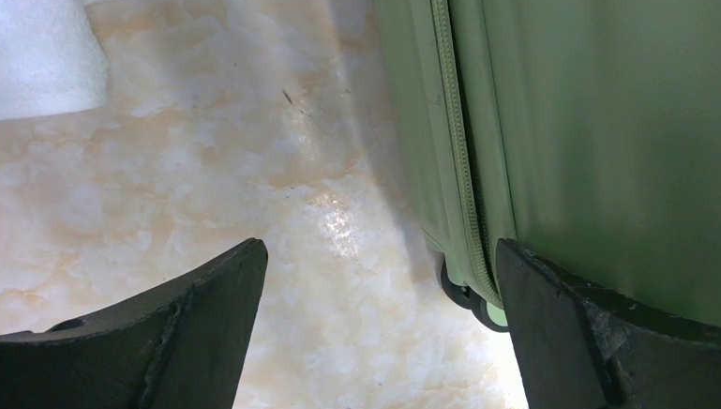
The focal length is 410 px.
viewer distance to pixel (287, 89): 24.6 cm
lens-to-pixel (348, 121) distance: 25.9 cm
front-most of pixel (556, 339), pixel (265, 160): pixel (556, 339)
pixel (262, 210) camera distance: 26.0 cm
